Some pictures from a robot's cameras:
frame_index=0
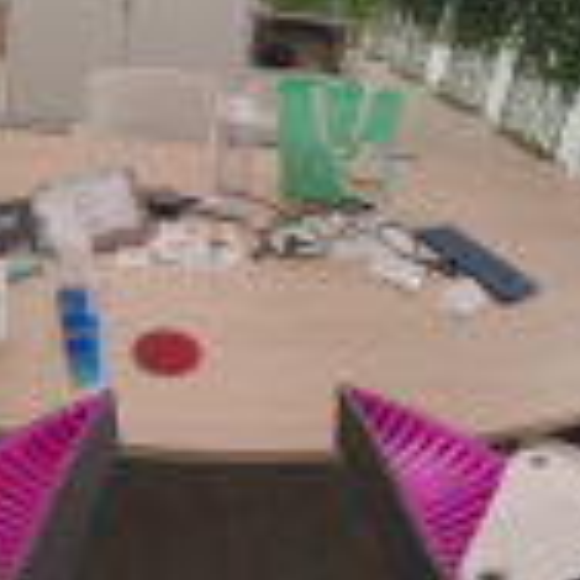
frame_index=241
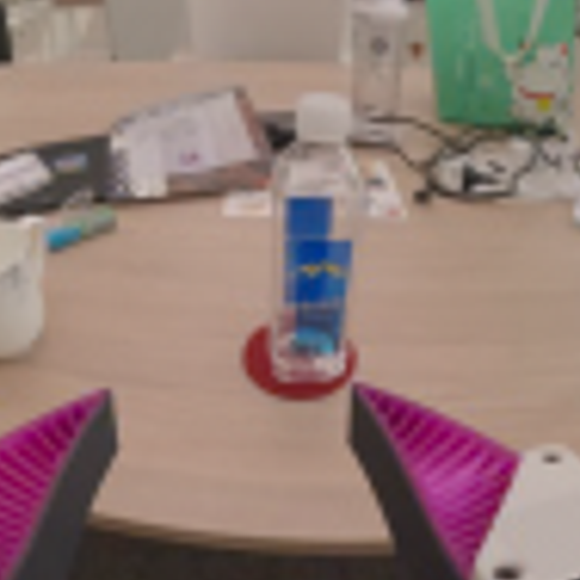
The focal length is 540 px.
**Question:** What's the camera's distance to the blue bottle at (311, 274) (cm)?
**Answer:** 34.6

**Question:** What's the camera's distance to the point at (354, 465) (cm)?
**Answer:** 35.3

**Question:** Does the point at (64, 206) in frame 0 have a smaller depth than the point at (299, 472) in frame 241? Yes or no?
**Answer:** no

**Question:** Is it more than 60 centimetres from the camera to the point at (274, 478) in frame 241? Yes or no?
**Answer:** no

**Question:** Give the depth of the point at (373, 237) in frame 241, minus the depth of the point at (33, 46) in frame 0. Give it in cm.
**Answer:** -224.6

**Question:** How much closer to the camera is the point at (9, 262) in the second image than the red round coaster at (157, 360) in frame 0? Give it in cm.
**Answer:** 26.9

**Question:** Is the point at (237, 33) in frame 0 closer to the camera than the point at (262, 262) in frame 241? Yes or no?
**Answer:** no

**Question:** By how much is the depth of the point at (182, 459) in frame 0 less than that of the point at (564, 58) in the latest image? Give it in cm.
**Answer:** 14.3

